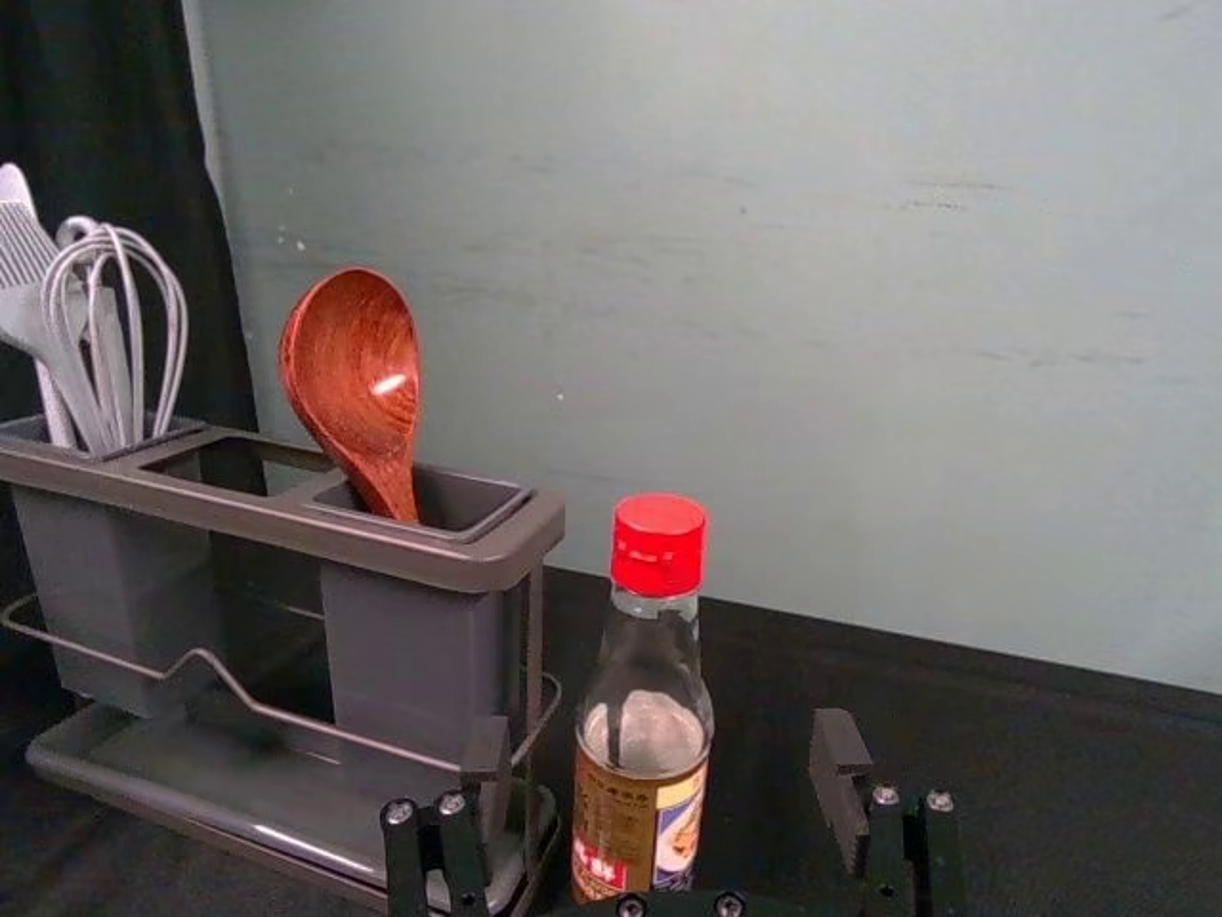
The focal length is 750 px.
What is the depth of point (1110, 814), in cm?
35.3
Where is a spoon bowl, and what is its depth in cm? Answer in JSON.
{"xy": [350, 358], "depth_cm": 26.1}
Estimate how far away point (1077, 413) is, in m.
0.693
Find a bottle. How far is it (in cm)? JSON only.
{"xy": [646, 707], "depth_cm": 23.7}
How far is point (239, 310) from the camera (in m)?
0.887
